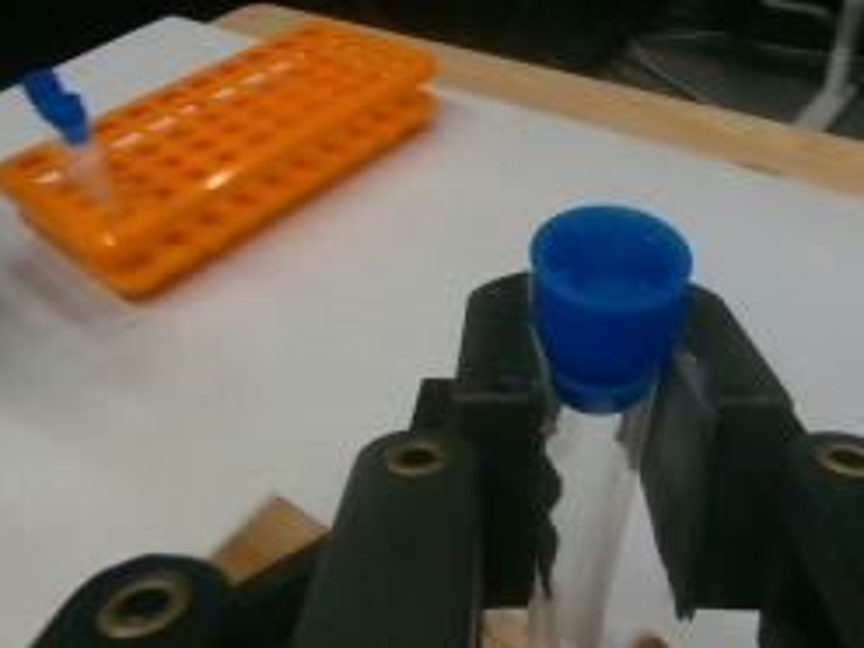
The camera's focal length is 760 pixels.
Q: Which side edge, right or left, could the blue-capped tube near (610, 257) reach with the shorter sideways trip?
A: right
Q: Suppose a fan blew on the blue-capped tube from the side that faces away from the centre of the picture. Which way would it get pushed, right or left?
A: left
